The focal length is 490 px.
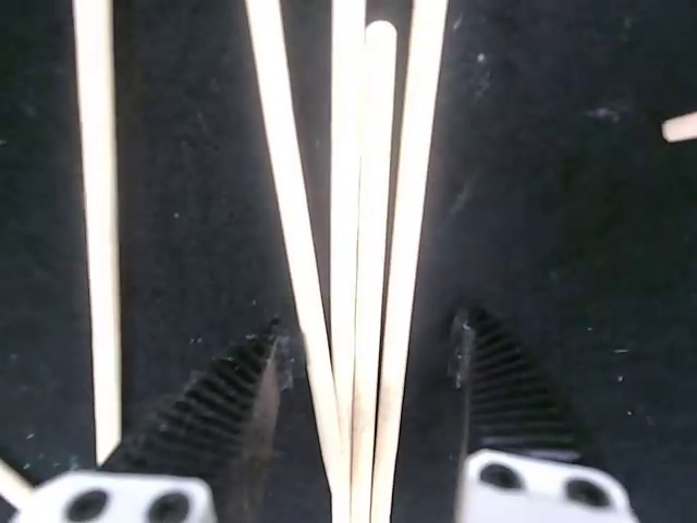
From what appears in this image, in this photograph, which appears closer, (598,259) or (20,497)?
(598,259)

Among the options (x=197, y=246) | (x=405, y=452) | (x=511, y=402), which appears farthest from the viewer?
(x=405, y=452)

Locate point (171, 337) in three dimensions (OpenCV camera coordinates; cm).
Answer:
(-4.4, 2.1, 12.8)

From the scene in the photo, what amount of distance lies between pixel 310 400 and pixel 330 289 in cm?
3.6

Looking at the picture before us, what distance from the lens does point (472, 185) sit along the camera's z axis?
4.28 inches

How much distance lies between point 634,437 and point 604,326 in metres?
0.042

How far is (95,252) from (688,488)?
0.601ft

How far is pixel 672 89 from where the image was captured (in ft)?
0.326

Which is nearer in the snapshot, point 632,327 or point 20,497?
point 632,327

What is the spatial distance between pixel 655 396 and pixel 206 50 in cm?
14.1

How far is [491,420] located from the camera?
89 millimetres

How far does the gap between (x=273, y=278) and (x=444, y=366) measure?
0.051 meters

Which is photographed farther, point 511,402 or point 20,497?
point 20,497

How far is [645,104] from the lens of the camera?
101 millimetres

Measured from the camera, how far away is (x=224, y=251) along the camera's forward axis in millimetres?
117

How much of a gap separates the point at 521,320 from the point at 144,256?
94 mm

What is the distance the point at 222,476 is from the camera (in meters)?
0.082

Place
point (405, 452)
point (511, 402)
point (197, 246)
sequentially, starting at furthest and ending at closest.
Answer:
point (405, 452), point (197, 246), point (511, 402)

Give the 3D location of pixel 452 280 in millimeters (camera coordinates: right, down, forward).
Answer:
(27, 6, 119)

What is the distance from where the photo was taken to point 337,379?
132 millimetres

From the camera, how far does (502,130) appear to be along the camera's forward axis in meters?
0.103

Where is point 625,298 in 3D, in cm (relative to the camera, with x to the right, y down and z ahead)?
(6.9, 1.1, 12.1)

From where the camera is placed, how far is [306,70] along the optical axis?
99mm
